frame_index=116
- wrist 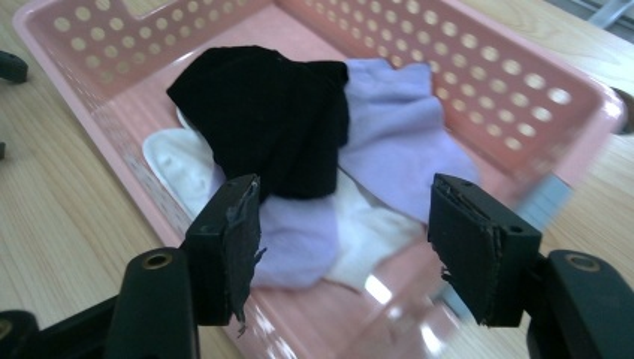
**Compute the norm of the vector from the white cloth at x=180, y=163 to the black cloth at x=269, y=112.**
7.4 cm.

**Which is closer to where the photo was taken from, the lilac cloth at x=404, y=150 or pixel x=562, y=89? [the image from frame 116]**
Pixel x=562, y=89.

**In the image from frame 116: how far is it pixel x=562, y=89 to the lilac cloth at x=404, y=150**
9.5 cm.

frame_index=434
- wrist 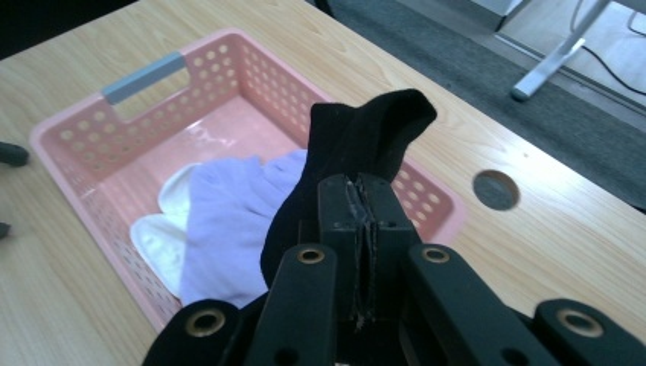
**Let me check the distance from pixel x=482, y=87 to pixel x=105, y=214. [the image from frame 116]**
27.4 cm.

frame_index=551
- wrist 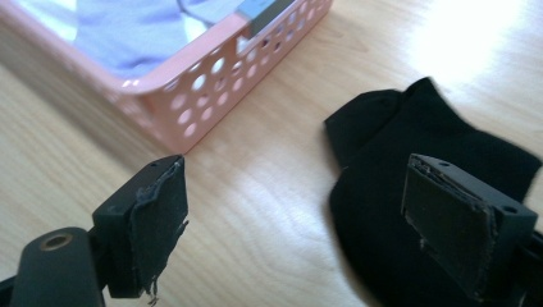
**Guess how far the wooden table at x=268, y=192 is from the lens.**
18.0 cm.

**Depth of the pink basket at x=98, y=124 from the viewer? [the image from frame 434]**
29.8 cm.

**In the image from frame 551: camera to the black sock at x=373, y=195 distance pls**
17.3 cm.

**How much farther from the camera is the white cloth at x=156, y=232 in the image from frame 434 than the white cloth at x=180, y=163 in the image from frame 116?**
6.5 cm.

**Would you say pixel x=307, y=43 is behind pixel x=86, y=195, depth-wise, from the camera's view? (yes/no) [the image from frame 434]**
Yes.

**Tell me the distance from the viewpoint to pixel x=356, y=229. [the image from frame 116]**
21.2 cm.

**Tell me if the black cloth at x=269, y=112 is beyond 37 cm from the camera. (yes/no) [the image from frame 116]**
No.

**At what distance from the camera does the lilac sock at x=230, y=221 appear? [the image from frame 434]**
30.5 cm.

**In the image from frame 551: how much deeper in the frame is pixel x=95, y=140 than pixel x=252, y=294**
3.9 cm.

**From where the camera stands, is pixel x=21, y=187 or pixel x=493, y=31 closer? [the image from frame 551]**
Pixel x=21, y=187.

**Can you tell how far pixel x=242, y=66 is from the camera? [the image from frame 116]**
24.1 cm.

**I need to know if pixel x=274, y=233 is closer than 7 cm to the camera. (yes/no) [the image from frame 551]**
No.

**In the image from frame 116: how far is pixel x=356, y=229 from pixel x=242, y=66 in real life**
14.5 cm.

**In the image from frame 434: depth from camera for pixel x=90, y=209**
24.6 cm.

